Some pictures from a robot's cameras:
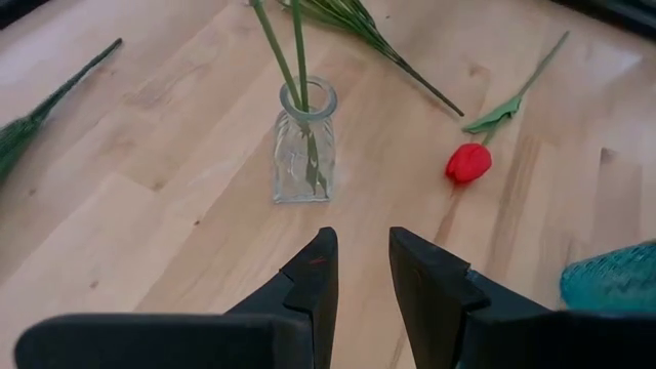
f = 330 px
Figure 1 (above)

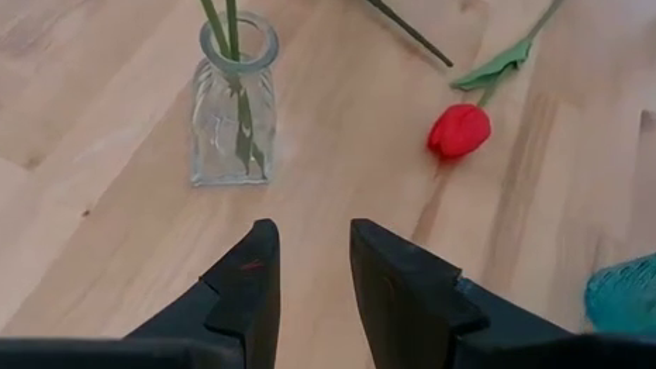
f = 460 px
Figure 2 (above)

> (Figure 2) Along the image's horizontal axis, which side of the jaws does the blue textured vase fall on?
right
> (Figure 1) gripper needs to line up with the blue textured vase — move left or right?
right
